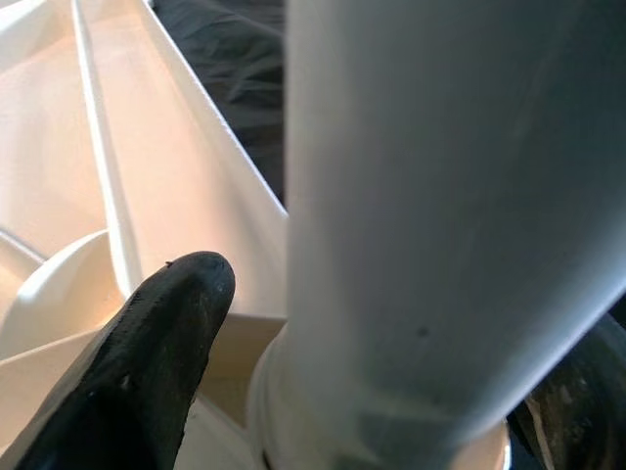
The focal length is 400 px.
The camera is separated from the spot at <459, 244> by 2 inches.
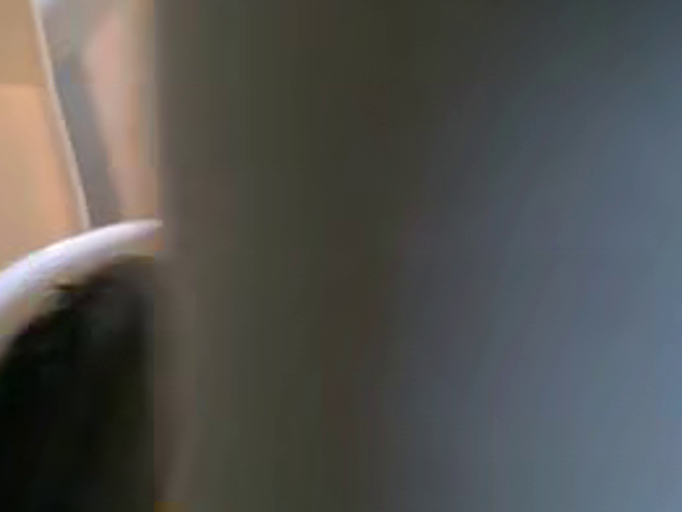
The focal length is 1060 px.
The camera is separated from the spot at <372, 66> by 2 inches.
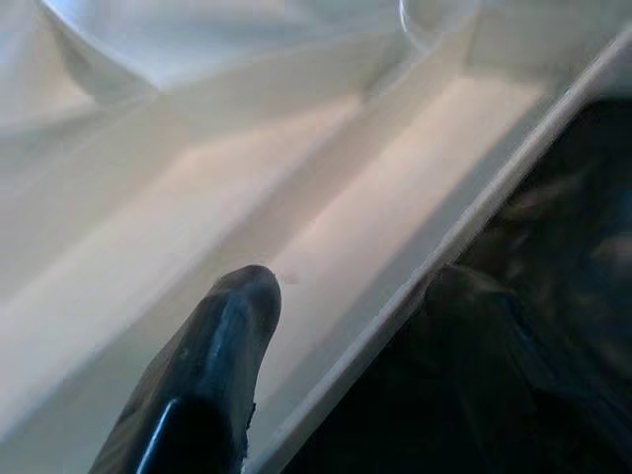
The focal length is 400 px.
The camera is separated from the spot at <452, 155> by 6 inches.
